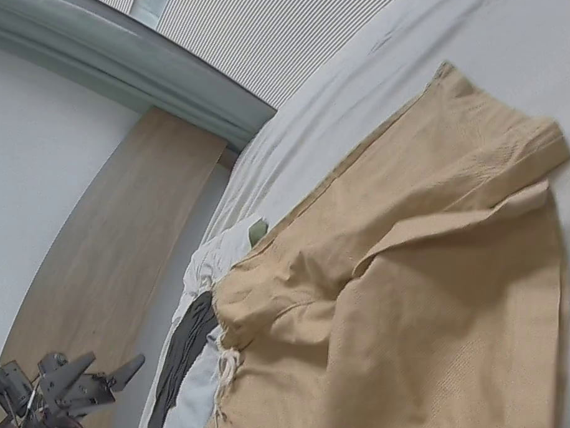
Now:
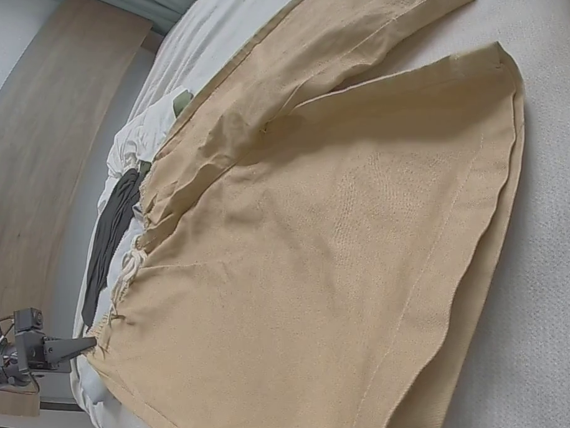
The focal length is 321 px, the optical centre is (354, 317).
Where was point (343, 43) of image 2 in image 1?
[430, 205]
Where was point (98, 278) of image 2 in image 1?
[168, 396]
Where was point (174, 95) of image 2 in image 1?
[250, 223]
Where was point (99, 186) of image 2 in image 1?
[174, 299]
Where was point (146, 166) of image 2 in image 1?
[221, 289]
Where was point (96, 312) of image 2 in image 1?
out of view
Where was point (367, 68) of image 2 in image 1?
[459, 235]
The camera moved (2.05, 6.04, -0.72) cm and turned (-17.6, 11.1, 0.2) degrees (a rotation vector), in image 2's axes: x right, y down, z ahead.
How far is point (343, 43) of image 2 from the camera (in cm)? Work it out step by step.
Match in image 1: (430, 205)
Lens distortion: too large to triangulate
Depth ≈ 17.9 cm
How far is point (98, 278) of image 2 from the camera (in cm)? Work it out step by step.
Match in image 1: (168, 396)
Lens distortion: too large to triangulate
Depth ≈ 50.5 cm
